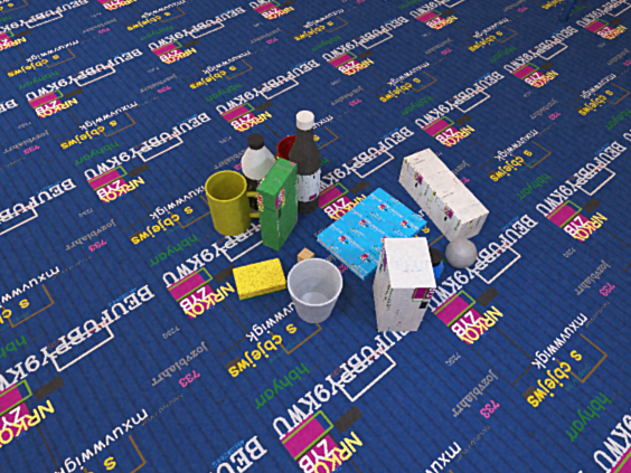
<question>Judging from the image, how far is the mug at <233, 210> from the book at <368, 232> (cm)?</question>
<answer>That's roughly 26.7 centimeters.</answer>
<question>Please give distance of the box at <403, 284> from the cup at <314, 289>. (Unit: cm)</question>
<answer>Around 20.5 centimeters, point to point.</answer>
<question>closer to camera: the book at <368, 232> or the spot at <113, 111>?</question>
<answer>The nearer one is the book at <368, 232>.</answer>
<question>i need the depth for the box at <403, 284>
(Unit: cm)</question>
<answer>About 72.4 centimeters.</answer>
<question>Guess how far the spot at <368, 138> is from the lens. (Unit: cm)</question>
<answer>About 113.4 centimeters from the camera.</answer>
